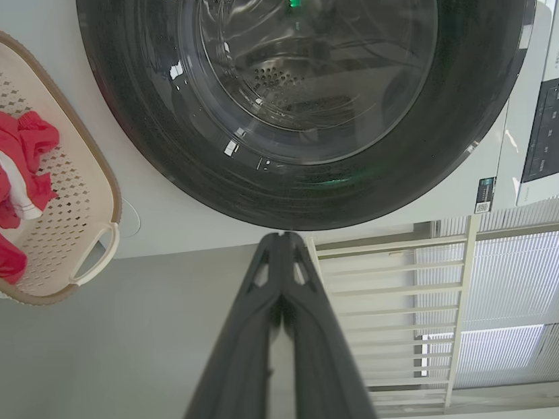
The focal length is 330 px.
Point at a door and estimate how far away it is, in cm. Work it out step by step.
Pixel: (143, 117)
Endpoints: (100, 89), (510, 89)
Span in the image = 510 - 100 = 410 px
Physical span ~ 47.3 cm
Distance from the camera = focal length * physical span / span in the image = 330 * 47.3 / 410 = 38.1 cm
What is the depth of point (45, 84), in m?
0.413
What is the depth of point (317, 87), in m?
0.443
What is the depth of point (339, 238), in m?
1.863
